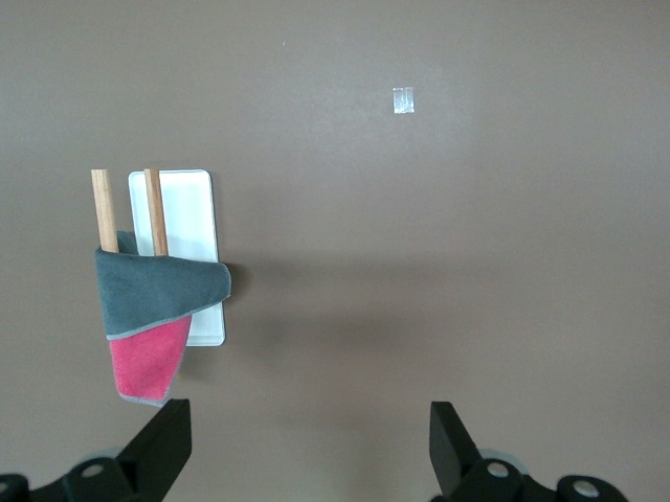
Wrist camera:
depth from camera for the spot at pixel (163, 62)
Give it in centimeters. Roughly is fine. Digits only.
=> 50
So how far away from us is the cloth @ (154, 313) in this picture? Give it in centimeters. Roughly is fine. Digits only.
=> 44
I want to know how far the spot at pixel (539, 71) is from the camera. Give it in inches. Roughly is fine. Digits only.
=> 19
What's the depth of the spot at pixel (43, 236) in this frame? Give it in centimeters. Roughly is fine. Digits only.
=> 55
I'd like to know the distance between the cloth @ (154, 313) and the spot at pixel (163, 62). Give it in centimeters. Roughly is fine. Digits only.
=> 31
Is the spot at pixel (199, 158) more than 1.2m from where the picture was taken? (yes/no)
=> No.
